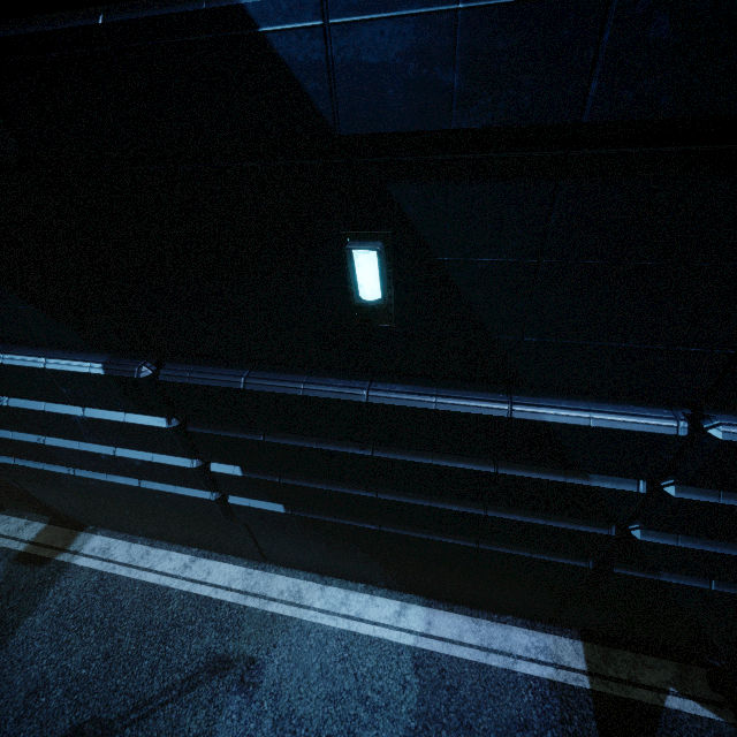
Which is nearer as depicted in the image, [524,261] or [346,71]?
[346,71]

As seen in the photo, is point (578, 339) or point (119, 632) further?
point (119, 632)

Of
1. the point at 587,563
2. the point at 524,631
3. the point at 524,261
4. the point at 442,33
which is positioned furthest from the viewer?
the point at 524,631

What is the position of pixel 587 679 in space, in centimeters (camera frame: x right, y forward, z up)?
(390, 655, -554)

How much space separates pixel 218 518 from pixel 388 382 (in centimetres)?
547

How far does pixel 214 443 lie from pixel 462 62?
5.07 metres

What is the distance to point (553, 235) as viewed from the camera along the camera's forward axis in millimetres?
2785

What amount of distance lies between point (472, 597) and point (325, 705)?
3247 mm

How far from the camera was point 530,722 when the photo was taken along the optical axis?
6188 mm

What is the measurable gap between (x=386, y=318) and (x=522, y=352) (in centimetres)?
133

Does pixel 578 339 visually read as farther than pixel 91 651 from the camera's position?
No

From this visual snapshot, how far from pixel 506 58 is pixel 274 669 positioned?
30.4 ft

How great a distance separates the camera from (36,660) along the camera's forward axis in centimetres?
736

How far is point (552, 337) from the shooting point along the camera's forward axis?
3.32 metres

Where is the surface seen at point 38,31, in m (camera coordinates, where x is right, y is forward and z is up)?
(-2.22, 2.48, 2.27)

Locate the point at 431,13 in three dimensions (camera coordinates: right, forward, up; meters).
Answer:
(0.34, 2.02, 1.95)

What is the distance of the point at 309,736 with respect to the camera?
246 inches

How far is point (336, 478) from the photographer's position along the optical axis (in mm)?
5168

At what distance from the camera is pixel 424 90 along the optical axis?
2.23m

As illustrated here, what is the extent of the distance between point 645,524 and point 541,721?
14.6ft

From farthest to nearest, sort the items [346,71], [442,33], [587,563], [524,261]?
[587,563]
[524,261]
[346,71]
[442,33]

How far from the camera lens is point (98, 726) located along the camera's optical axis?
21.4ft

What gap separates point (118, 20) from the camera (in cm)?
235
